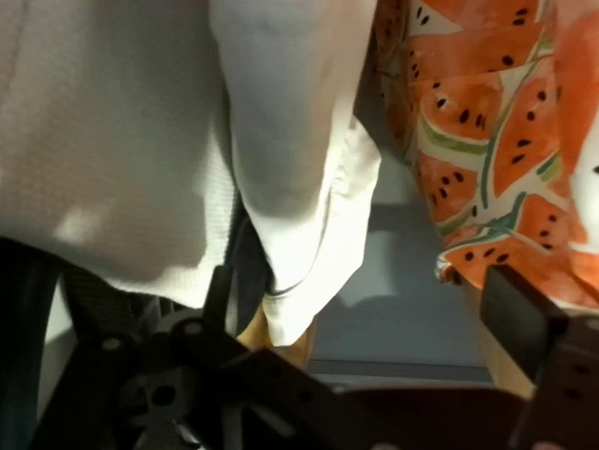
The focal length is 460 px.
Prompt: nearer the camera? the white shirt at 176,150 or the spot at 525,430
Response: spot at 525,430

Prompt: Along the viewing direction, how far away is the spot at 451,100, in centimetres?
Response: 28.4

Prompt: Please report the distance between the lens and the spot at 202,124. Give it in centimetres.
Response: 15.4

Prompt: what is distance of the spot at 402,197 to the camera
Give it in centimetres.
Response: 48.8

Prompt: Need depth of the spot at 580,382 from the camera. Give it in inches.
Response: 3.6

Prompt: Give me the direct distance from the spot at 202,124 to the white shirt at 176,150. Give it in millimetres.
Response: 16

